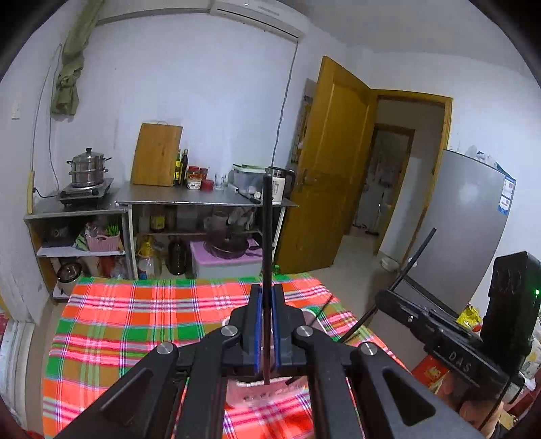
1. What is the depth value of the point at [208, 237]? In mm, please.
1477 mm
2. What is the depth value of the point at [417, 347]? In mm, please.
879 mm
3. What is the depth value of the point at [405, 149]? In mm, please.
2605 mm
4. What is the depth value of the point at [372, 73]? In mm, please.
1466 mm
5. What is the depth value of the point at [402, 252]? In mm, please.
2513 mm
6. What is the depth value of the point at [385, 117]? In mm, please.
2455 mm
